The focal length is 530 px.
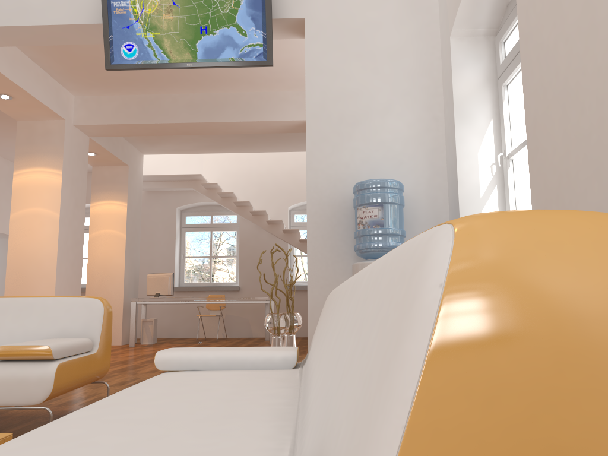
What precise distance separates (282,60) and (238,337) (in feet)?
19.8

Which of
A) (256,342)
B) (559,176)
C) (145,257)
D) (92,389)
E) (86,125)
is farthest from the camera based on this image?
(145,257)

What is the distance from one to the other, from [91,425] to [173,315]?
9.80 meters

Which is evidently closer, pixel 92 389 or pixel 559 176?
pixel 559 176

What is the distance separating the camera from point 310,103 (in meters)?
4.31

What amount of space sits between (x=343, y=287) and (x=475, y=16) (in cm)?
334

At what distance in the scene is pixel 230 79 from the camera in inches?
257

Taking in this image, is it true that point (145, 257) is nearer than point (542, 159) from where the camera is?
No

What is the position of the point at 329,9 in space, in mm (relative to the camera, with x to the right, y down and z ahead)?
(212, -1835, 4427)

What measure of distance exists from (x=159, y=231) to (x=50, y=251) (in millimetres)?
4237

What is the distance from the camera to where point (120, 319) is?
858 cm

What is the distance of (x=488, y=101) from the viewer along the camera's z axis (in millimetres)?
3945

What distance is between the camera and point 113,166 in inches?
353

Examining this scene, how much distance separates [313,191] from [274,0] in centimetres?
169

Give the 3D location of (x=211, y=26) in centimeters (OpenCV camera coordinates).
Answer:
(-76, -164, 429)

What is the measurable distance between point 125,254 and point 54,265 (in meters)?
2.27

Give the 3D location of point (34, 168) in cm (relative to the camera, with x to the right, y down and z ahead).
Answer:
(-341, -76, 667)

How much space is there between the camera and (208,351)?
197 cm

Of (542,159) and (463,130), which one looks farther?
(463,130)

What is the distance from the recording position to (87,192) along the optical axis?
1091 centimetres

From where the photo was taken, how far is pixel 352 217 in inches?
164

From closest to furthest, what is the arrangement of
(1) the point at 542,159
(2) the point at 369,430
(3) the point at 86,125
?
(2) the point at 369,430 < (1) the point at 542,159 < (3) the point at 86,125

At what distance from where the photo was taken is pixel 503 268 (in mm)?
311
